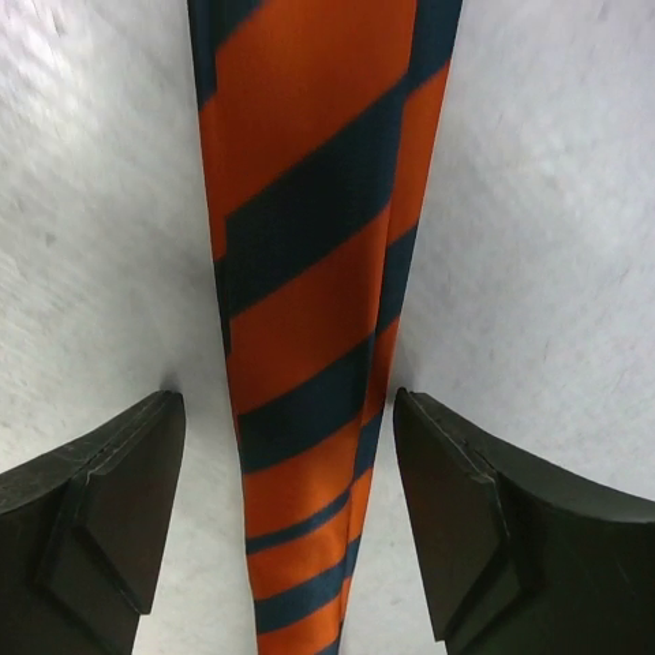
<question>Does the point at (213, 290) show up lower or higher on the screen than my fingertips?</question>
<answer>higher</answer>
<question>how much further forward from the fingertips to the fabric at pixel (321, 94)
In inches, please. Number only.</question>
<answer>0.4</answer>
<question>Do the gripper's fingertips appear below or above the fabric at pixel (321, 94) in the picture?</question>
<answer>below</answer>
